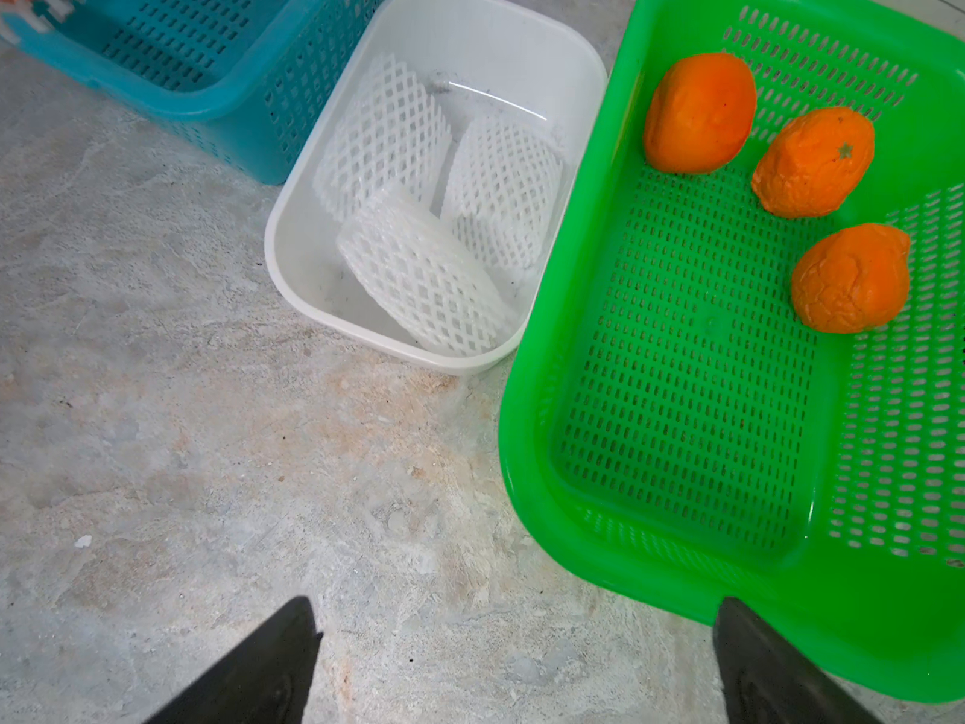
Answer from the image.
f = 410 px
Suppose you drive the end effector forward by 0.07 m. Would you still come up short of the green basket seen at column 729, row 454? yes
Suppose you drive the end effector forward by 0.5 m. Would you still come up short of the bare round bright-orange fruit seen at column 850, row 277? no
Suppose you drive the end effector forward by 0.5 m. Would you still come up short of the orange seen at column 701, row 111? no
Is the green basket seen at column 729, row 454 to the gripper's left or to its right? right
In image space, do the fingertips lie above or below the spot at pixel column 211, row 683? above
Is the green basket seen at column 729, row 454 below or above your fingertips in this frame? above
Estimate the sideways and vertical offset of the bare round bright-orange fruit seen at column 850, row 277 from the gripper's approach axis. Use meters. 0.224 m to the right / 0.027 m up
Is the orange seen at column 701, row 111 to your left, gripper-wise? no
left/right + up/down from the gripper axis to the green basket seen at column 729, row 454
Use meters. 0.157 m to the right / 0.086 m down
